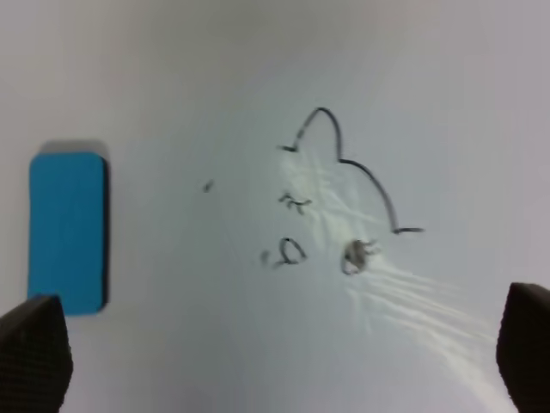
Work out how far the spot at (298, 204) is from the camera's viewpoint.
Approximately 347 millimetres
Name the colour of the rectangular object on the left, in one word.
Blue
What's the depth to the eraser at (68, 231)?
Approximately 340 millimetres
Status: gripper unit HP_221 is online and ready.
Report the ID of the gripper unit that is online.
HP_221
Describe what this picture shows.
A blue rectangular block lies on a white surface with black marker scribbles and partly wiped streaks, with dark gripper fingers at the lower corners.
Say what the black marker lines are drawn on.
a white surface
